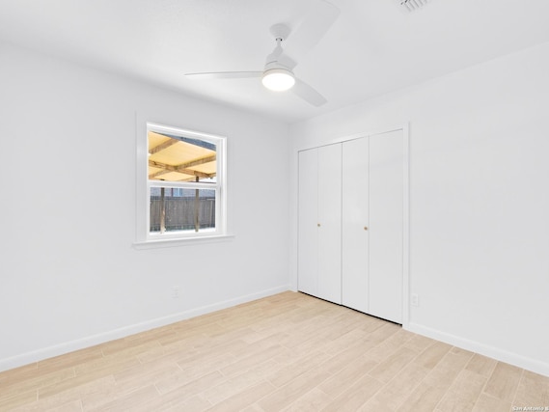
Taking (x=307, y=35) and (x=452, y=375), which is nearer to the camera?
(x=307, y=35)

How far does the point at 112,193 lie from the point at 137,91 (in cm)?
104

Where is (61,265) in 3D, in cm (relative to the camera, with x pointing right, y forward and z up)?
(-180, 243, -51)

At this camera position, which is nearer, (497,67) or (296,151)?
(497,67)

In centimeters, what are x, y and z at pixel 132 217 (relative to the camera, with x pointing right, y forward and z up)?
(-139, 280, -12)

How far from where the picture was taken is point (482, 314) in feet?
7.50

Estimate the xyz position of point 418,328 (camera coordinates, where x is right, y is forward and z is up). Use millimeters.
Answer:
(1418, 2672, -1207)

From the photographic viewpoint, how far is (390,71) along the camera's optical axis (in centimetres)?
249

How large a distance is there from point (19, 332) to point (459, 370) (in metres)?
3.42

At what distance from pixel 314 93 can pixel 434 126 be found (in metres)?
1.36

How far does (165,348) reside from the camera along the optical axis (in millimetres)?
2504

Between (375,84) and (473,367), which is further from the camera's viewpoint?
(375,84)

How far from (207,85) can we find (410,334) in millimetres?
3199

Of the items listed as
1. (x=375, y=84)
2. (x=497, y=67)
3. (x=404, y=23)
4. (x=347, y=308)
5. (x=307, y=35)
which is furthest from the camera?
(x=347, y=308)

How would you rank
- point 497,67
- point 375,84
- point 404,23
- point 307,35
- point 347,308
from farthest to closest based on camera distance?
point 347,308
point 375,84
point 497,67
point 404,23
point 307,35

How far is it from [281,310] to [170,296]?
50.1 inches

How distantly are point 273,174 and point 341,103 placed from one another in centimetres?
131

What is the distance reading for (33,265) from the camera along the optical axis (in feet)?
7.61

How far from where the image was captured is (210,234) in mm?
3454

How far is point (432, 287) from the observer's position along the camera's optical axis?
2.60m

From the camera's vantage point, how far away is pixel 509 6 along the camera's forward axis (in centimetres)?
165

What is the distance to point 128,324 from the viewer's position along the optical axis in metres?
2.77

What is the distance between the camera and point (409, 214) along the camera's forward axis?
9.06 ft
